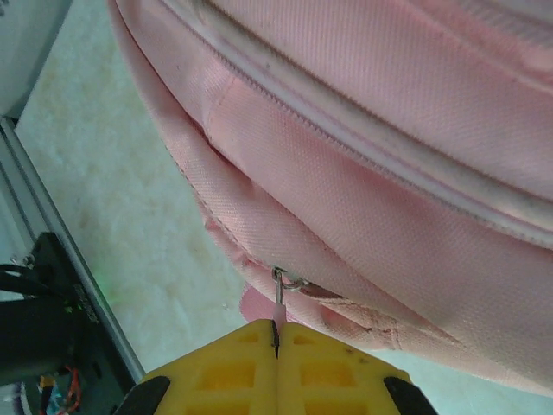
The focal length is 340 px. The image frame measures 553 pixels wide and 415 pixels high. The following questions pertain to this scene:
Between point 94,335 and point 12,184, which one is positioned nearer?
point 94,335

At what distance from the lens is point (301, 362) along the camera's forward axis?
69 mm

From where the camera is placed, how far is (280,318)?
0.09 m

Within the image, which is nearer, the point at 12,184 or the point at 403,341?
the point at 403,341

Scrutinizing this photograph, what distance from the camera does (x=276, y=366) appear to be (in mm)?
68

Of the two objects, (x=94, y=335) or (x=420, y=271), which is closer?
(x=420, y=271)

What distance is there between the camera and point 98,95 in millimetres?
320

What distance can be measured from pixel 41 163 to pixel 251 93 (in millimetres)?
365

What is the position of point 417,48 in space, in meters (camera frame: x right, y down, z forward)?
(0.032, -0.036, 0.076)

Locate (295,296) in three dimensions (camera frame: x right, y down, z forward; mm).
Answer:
(6, 27, 109)

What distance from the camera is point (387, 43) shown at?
0.253 feet

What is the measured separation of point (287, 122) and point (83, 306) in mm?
274

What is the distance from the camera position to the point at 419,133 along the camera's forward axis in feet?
0.26

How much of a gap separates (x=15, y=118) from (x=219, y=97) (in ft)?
1.57

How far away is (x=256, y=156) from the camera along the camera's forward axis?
9.6 cm

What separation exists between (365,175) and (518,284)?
0.04 meters

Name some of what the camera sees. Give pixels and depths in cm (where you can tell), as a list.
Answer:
- little metal ring [293, 284]
- long whitish zip [371, 147]: 8.3 cm
- mottled beige table [130, 199]: 27.6 cm

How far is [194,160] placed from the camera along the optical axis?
0.11 metres
